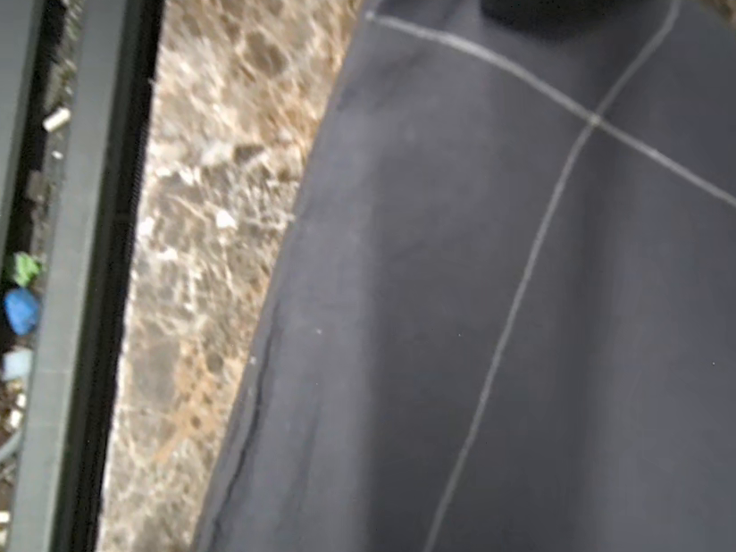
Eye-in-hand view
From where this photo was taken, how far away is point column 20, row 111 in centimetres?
12.1 centimeters

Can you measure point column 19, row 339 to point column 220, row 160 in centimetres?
5.3 centimeters

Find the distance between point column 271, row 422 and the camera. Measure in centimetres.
12.6 centimeters

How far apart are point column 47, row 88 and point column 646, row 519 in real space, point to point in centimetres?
15.9 centimeters

